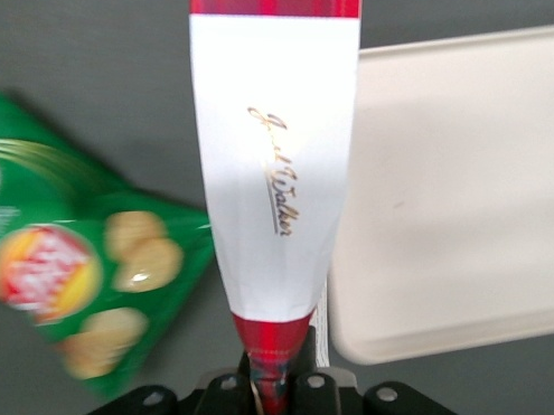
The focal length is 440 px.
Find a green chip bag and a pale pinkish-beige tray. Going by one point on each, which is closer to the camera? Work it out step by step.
Green chip bag: pixel (56, 254), depth ≈ 26.8 cm
Pale pinkish-beige tray: pixel (509, 177), depth ≈ 35.4 cm
Compare the depths: 26.8 < 35.4
Closer: green chip bag
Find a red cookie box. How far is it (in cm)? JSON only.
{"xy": [274, 153], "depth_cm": 10.6}
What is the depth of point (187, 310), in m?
0.34
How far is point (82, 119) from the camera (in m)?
0.32
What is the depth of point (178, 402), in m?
0.12
